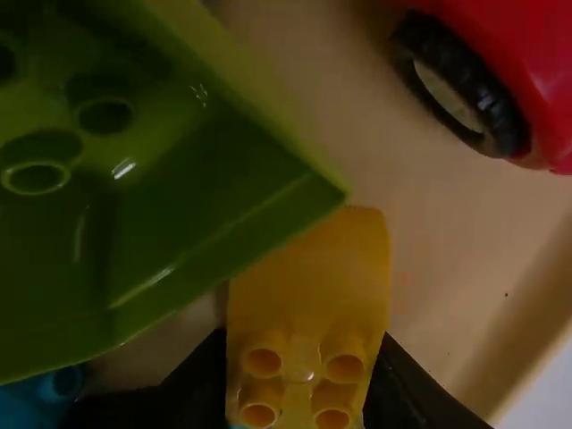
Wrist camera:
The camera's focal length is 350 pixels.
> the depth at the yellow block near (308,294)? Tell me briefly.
The yellow block near (308,294) sits about 68mm away.
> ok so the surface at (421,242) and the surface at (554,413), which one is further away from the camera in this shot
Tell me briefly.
The surface at (554,413) is more distant.
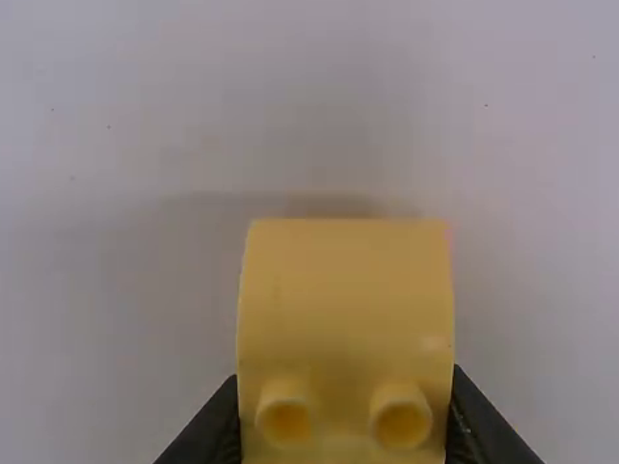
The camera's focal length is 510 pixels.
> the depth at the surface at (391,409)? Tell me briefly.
The surface at (391,409) sits about 74mm away.
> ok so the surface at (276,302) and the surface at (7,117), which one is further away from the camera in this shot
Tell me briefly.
The surface at (7,117) is more distant.
